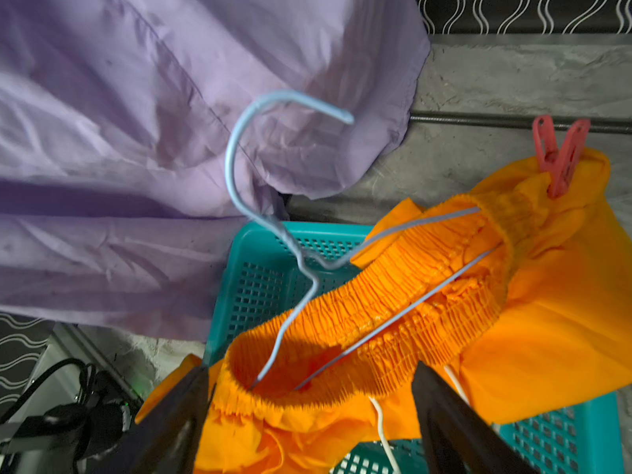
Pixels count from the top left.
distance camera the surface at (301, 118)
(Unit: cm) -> 24.8 centimetres
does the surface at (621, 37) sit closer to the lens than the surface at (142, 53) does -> nope
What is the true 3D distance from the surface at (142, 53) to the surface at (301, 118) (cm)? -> 13.2 centimetres
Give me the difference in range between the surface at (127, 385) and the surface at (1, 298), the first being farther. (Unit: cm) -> 30.0 centimetres
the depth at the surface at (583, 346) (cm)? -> 18.5 centimetres
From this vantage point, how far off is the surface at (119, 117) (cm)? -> 15.0 centimetres
